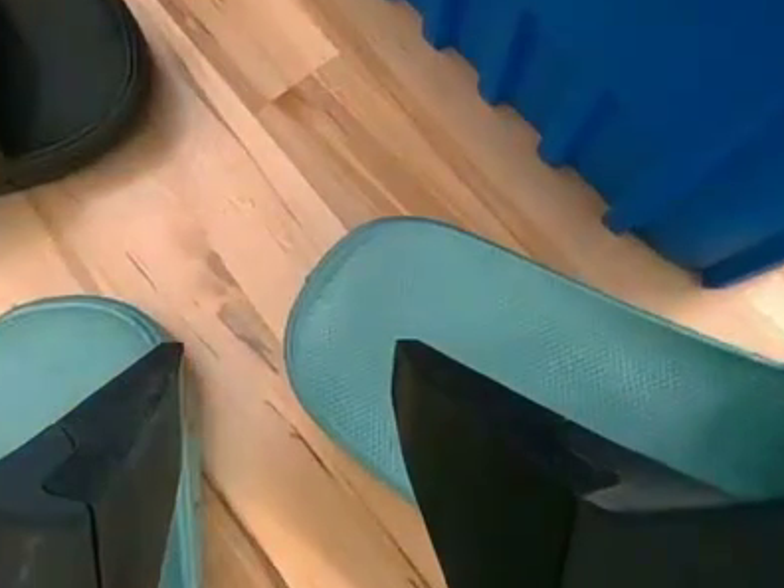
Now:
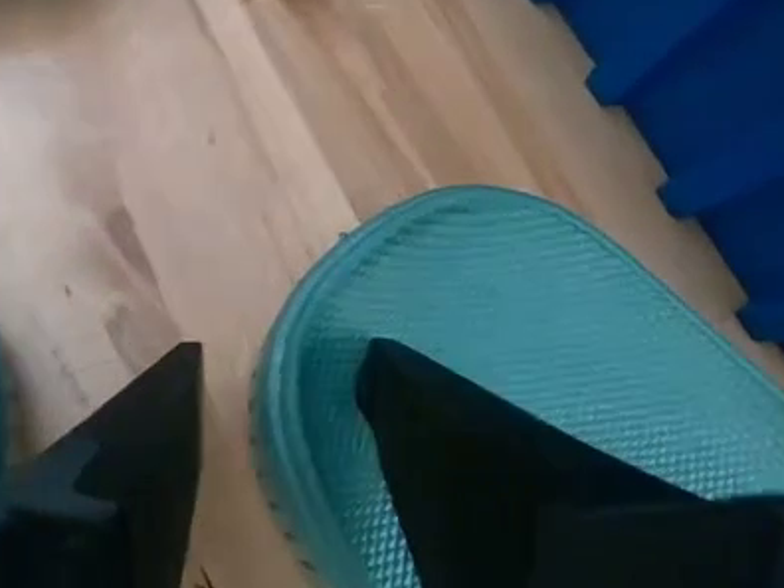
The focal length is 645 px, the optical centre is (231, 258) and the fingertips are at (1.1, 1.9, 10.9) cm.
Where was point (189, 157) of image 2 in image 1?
[242, 216]
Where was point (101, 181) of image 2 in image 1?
[199, 241]
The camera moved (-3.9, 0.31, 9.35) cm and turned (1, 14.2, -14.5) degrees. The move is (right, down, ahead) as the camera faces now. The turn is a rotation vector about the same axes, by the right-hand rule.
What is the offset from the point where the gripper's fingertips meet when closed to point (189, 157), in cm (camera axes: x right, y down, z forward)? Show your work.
Same point in image 1: (242, 216)
Lens distortion: small
Corrected for the turn = (242, 216) rotated by (-1, -14.2, 14.5) degrees = (90, 210)
Disparity in x = 90 - 189 = -99 px
Pixels from centre = 90 - 231 = -141 px
Depth = (focal length * move right - pixels from centre * move ahead) / disparity = (645 * (-3.9) - (-141) * 9.35) / (-99) = (-2515.5 - (-1318.35)) / (-99) = -1197.15 / (-99) = 12.1 cm
Right of the camera = (x - centre x) * depth / focal length = (189 - 231) * 12.1 / 645 = -0.8 cm
Down from the camera = (y - centre y) * depth / focal length = (157 - 258) * 12.1 / 645 = -1.9 cm
From the fingertips = (right, down, depth) - fingertips = (-0.8, -1.9, 12.1) - (1.1, 1.9, 10.9) = (-1.9, -3.8, 1.2) cm
Would closing now pinch that exact spot? no
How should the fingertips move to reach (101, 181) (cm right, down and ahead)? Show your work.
Same point in image 1: (199, 241)
Lens distortion: small
Corrected for the turn = (199, 241) rotated by (-1, -14.2, 14.5) degrees = (39, 223)
Disparity in x = 39 - 101 = -62 px
Pixels from centre = 39 - 231 = -192 px
Depth = (focal length * move right - pixels from centre * move ahead) / disparity = (645 * (-3.9) - (-192) * 9.35) / (-62) = (-2515.5 - (-1795.2)) / (-62) = -720.3 / (-62) = 11.6 cm
Right of the camera = (x - centre x) * depth / focal length = (101 - 231) * 11.6 / 645 = -2.3 cm
Down from the camera = (y - centre y) * depth / focal length = (181 - 258) * 11.6 / 645 = -1.4 cm
From the fingertips = (right, down, depth) - fingertips = (-2.3, -1.4, 11.6) - (1.1, 1.9, 10.9) = (-3.4, -3.3, 0.7) cm
Would closing now pinch that exact spot? no
